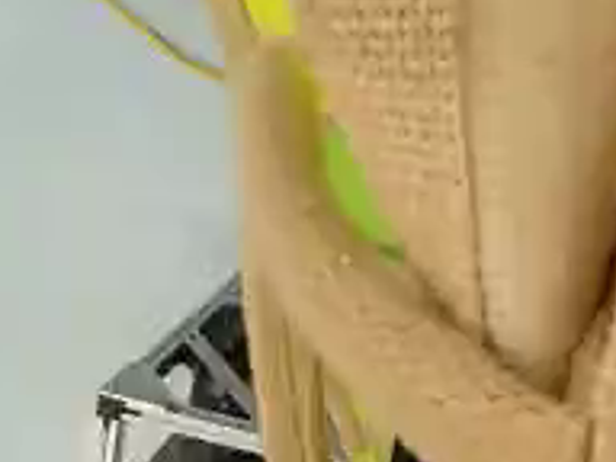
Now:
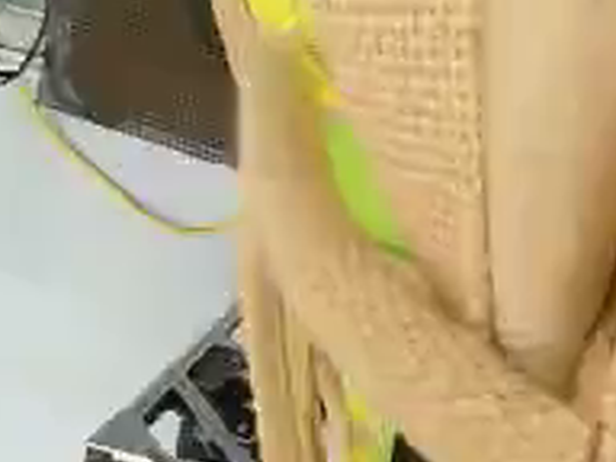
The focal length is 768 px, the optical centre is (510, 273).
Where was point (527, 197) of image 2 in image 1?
moved
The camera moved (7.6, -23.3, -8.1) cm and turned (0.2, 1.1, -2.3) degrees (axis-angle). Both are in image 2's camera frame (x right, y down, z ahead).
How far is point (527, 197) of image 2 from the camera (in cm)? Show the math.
In image 1: it moved, so can't triangulate
Depth by eye ≈ 8.9 cm
